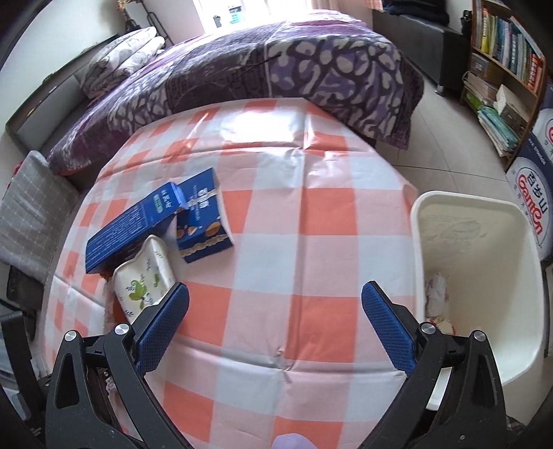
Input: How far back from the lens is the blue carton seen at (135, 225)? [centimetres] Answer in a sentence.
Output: Looking through the camera, the blue carton seen at (135, 225) is about 19.6 cm away.
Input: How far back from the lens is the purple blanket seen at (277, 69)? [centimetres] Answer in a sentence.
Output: Looking through the camera, the purple blanket seen at (277, 69) is about 33.9 cm away.
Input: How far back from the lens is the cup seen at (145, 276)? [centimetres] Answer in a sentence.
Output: Looking through the camera, the cup seen at (145, 276) is about 18.2 cm away.
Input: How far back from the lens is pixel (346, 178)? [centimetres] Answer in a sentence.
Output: Looking through the camera, pixel (346, 178) is about 22.3 cm away.
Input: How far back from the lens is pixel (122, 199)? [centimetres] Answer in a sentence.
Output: Looking through the camera, pixel (122, 199) is about 29.5 cm away.
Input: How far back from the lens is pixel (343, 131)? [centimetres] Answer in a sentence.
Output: Looking through the camera, pixel (343, 131) is about 29.0 cm away.
